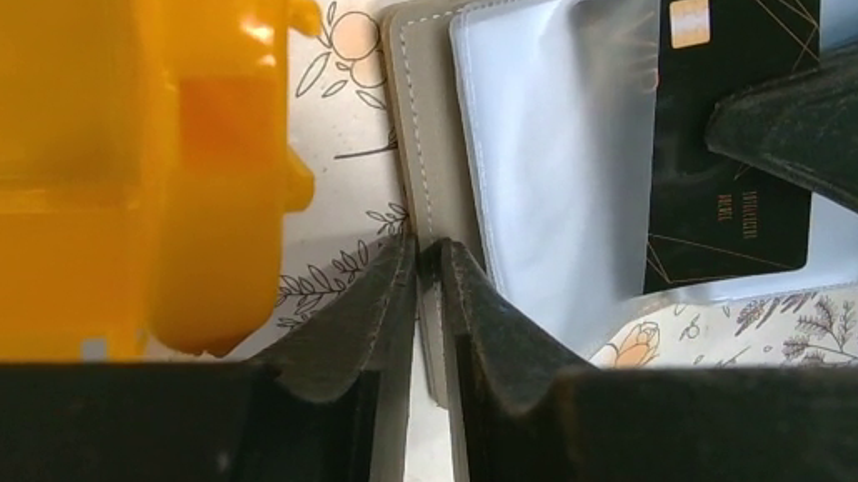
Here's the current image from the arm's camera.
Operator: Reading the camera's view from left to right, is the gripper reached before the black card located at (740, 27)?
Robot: Yes
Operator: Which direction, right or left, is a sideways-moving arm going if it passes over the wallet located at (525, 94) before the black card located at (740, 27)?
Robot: Right
